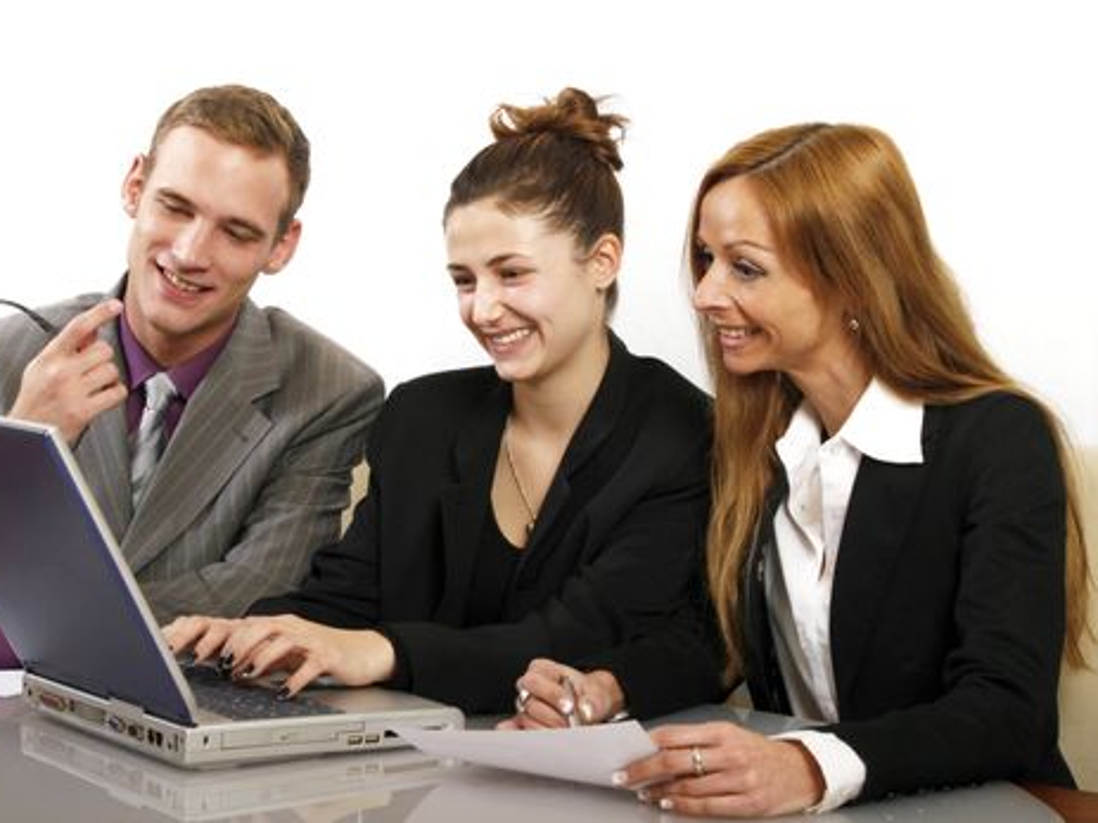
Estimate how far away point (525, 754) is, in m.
2.381
